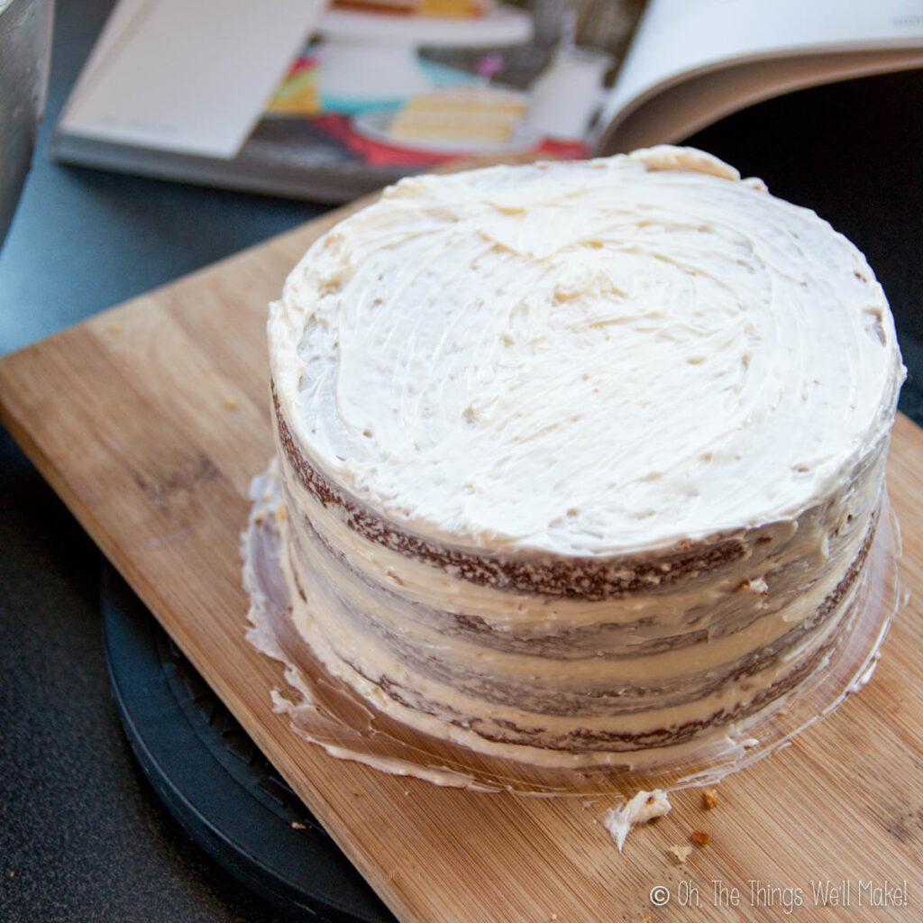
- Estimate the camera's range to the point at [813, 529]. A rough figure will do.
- 47 cm
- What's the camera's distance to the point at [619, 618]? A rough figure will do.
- 47 cm
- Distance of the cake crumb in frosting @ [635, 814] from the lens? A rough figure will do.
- 50 cm
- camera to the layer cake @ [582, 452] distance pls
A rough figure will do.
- 48 cm
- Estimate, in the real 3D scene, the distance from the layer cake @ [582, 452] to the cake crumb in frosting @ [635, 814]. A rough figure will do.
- 12 cm
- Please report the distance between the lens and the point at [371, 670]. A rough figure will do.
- 53 cm
